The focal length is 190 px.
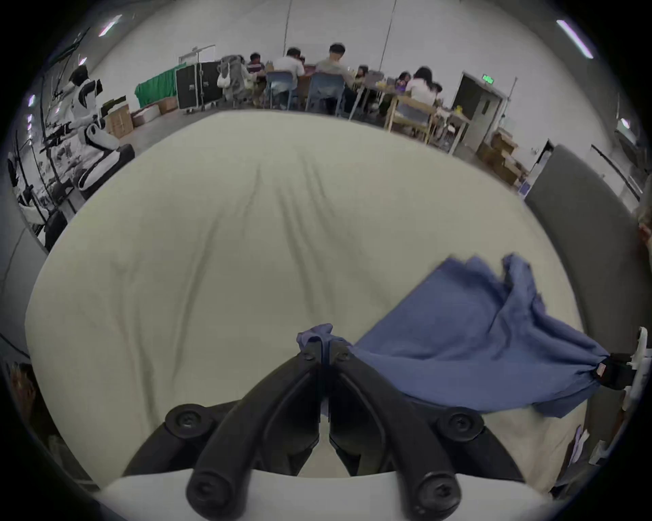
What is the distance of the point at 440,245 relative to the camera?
0.987ft

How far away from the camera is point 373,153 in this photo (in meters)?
0.496

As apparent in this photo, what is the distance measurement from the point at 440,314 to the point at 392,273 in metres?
0.085

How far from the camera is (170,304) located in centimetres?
17.8

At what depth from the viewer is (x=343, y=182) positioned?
14.43 inches

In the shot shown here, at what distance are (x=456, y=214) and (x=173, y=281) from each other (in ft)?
1.788

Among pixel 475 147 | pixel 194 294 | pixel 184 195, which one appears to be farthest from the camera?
pixel 475 147

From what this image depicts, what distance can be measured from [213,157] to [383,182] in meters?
0.422

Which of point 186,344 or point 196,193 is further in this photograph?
point 196,193

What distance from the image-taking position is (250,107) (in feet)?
8.533

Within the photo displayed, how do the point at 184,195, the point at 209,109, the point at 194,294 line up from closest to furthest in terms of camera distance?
the point at 194,294 → the point at 184,195 → the point at 209,109

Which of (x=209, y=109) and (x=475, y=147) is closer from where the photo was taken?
(x=209, y=109)

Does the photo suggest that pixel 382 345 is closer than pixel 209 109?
Yes

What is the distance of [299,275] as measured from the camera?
229mm

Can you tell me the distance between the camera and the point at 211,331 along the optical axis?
0.172 meters

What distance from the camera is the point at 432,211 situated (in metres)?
0.360

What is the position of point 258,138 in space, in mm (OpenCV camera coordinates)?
(-199, -362, 474)

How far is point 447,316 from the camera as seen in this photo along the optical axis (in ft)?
0.637

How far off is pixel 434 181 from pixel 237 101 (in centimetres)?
381.2

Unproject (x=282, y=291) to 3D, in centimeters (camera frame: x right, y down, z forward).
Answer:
(-5.0, 3.4, 21.3)

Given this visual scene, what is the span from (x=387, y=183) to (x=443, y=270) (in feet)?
0.805

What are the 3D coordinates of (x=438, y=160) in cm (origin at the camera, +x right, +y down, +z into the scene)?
(42.4, -38.3, 59.1)

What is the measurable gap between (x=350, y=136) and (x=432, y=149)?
16.10 inches
